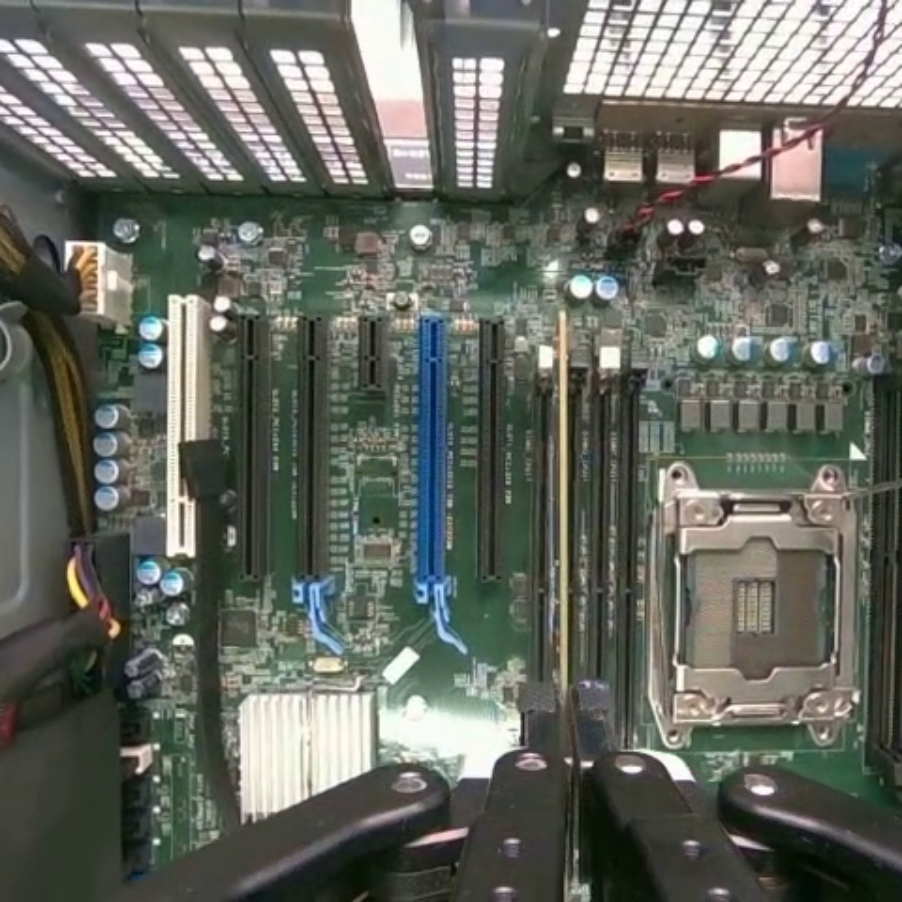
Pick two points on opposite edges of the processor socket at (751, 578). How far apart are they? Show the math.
True span ≈ 8.3 cm
Edge pixels: (751, 492), (753, 723)
Span in pixels = √((753 - 751)² + (723 - 492)²) = 231 px
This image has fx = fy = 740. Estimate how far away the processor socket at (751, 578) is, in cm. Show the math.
Depth = focal length × true span / span in pixels = 740 × 8.3 / 231 = 26.6 cm
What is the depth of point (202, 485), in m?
0.233
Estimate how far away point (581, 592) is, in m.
0.261
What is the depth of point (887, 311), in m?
0.270
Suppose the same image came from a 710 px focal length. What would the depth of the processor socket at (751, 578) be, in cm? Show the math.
Depth = focal length × true span / span in pixels = 710 × 8.3 / 231 = 25.5 cm
